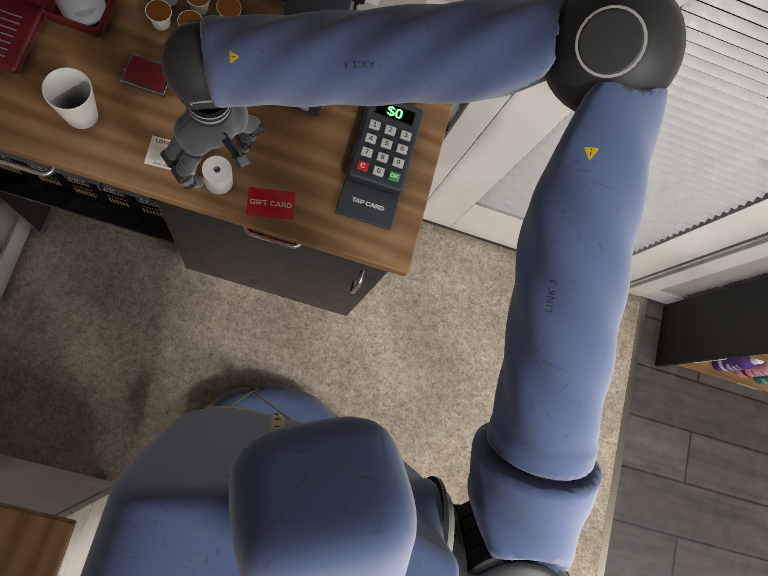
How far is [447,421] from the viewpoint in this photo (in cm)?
204.8

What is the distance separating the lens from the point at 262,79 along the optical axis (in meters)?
0.629

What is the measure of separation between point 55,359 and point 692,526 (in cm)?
213.9

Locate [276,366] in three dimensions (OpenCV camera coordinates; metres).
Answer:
(-0.338, 0.247, 1.972)

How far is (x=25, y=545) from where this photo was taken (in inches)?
41.20

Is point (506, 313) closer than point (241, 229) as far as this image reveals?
No

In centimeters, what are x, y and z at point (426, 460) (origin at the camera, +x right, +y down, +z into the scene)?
(13.6, 55.3, 200.9)

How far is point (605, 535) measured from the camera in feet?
6.822

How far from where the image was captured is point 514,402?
616mm

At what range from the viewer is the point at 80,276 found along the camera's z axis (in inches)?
75.05

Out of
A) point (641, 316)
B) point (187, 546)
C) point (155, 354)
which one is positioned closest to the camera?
point (187, 546)

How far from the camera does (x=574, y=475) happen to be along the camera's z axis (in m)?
0.617

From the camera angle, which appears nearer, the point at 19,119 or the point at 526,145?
the point at 19,119

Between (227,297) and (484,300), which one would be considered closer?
(227,297)

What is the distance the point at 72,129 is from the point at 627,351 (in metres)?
1.880

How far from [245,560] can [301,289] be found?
1.421 metres

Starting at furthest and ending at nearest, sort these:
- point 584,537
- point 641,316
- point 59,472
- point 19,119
point 641,316
point 584,537
point 59,472
point 19,119

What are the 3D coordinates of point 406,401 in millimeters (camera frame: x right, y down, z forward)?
(73, 369, 2034)

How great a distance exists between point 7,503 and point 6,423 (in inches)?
28.57

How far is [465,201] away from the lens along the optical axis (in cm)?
193.2

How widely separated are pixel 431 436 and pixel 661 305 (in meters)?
0.996

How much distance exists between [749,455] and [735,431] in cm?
9.6

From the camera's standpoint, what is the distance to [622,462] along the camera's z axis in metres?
2.145
